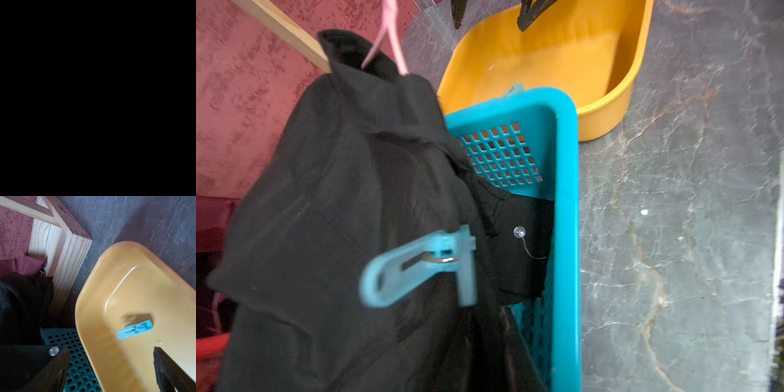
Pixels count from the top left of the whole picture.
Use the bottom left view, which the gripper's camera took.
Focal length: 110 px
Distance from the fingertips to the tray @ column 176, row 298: 107 mm.
